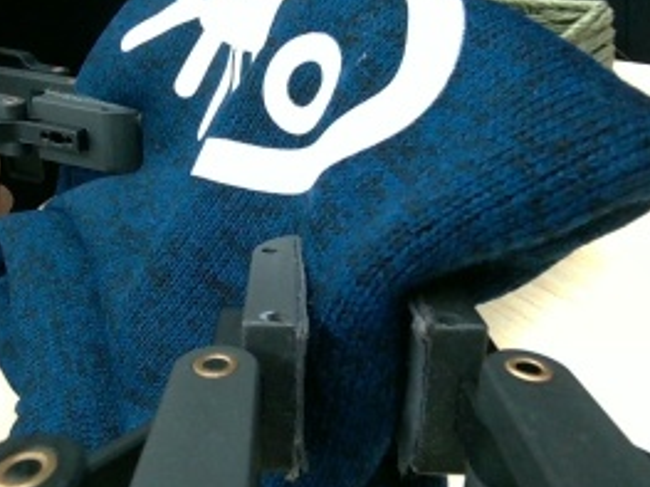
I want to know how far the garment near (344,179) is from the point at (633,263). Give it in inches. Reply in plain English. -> Just about 12.0 in.
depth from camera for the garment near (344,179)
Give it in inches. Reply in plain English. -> Depth: 3.9 in.
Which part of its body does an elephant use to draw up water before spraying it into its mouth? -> Its trunk
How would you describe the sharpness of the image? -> The image is somewhat soft and grainy, with limited fine detail.
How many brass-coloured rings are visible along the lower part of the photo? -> Three
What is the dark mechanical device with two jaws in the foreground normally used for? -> Gripping and holding objects
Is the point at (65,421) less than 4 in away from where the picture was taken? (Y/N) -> N
